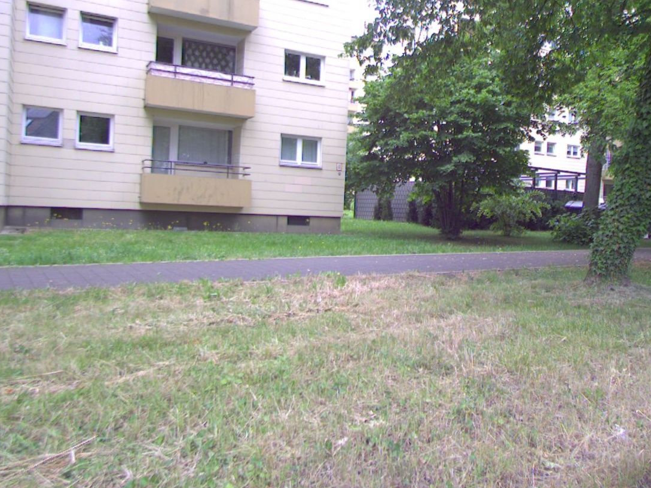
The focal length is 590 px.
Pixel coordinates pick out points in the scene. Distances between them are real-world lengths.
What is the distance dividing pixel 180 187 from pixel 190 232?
60.9 inches

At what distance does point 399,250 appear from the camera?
13.6 m

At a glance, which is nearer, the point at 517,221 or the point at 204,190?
the point at 204,190

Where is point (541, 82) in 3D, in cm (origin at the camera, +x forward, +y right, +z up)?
(1053, 399, 288)

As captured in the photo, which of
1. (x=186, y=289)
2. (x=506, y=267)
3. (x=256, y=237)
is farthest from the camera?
(x=256, y=237)

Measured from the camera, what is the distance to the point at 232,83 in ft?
57.8

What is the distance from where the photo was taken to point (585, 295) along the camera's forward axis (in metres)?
7.64

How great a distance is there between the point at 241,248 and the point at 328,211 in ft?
23.6

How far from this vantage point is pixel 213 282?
8011mm

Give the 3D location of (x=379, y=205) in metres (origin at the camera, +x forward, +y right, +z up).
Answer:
(27.62, 2.56, 1.74)

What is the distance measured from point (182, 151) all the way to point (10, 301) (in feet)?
43.6

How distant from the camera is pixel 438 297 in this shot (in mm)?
7258

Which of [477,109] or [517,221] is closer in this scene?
[477,109]

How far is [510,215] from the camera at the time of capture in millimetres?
21770

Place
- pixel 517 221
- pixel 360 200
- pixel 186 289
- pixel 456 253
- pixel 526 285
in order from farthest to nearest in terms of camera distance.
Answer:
pixel 360 200, pixel 517 221, pixel 456 253, pixel 526 285, pixel 186 289

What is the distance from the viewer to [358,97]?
19452 mm

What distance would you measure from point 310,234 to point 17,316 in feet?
39.6

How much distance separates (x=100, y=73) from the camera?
663 inches

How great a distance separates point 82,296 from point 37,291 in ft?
1.54

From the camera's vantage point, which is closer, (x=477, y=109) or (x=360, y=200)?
(x=477, y=109)

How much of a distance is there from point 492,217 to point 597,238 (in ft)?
55.0

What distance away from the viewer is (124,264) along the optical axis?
9.94 metres

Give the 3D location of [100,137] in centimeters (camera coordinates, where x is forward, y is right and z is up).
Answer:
(1985, -726, 335)
